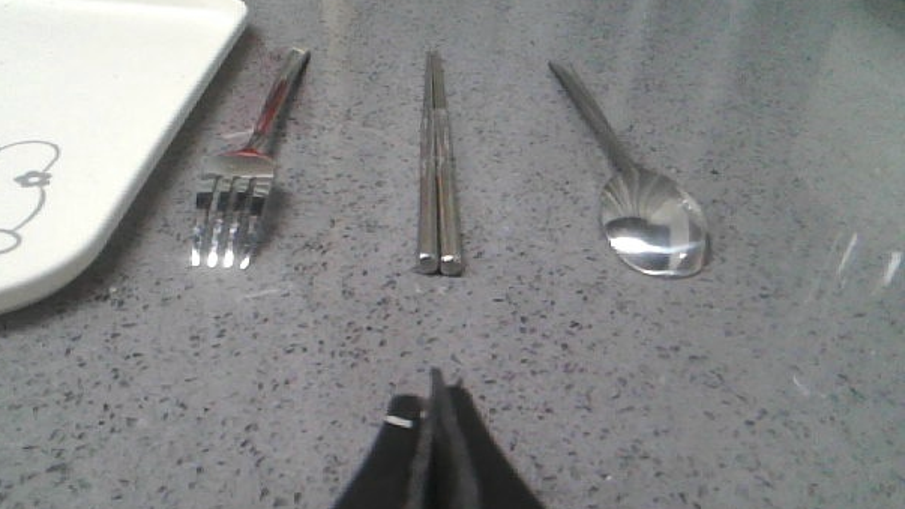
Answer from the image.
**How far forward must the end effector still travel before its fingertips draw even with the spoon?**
The spoon: 0.150 m.

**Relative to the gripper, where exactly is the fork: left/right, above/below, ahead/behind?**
Head 0.065 m to the left, 0.006 m up and 0.139 m forward.

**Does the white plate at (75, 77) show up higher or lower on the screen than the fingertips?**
The white plate at (75, 77) is higher in the picture.

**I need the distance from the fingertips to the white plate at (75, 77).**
Approximately 0.280 m.

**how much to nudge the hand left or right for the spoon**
Estimate: 0.078 m to the right.

